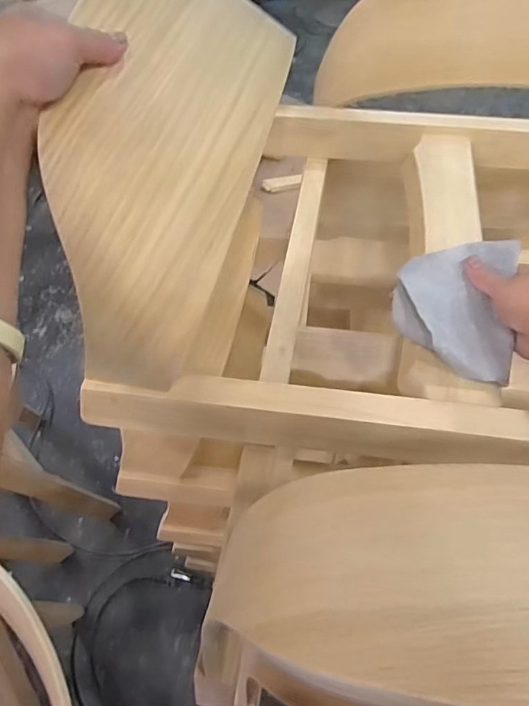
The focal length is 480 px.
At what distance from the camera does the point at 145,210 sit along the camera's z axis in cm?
34.4

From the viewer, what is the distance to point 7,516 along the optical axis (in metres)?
1.46

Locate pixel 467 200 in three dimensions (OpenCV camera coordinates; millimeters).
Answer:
(241, -177, 581)

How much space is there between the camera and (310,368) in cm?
52.9

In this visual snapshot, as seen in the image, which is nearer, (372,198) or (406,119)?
(406,119)

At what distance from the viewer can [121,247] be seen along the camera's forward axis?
34.1cm

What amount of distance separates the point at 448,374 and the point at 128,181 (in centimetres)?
30.9

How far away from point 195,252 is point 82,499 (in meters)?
1.23

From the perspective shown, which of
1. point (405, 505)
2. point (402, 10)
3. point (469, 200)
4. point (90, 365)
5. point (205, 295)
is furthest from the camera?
point (402, 10)

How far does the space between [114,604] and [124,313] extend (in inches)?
52.19

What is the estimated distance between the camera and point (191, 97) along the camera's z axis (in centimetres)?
38.0

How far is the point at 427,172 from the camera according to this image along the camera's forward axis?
2.016ft

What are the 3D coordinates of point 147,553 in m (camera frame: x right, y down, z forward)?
(-0.360, 0.619, 1.426)

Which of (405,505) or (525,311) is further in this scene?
(525,311)

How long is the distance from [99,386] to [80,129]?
0.20m

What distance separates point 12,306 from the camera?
305 mm

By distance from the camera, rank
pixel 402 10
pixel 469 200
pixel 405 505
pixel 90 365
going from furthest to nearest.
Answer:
pixel 402 10, pixel 469 200, pixel 90 365, pixel 405 505

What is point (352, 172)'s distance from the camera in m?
0.87

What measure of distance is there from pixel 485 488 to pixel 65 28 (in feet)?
1.22

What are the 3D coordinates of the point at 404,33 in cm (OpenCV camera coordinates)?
(19.2, -43.2, 68.6)

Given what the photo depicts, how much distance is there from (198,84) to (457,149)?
38.8 cm

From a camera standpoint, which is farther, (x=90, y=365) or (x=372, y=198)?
(x=372, y=198)

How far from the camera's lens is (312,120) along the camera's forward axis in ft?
2.28
